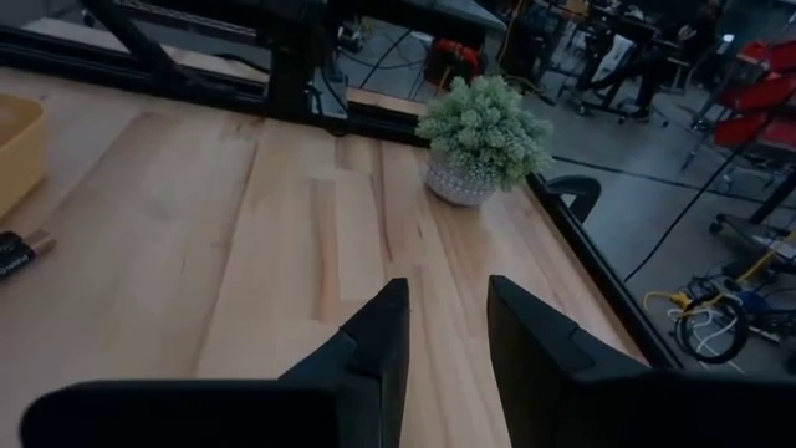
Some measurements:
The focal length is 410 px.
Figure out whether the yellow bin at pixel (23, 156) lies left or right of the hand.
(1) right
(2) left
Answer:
(2)
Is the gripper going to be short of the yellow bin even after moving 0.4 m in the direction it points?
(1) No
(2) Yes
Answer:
(1)
